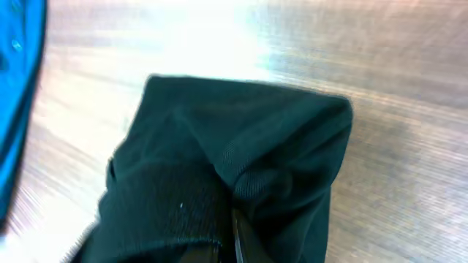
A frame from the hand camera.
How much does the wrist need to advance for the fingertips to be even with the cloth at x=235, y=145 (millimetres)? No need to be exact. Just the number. 58
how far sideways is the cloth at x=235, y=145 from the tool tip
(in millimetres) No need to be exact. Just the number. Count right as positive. +2
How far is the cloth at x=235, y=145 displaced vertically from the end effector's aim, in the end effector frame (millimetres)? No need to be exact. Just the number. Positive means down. -2
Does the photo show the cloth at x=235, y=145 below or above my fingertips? above
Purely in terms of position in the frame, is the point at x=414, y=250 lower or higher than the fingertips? lower
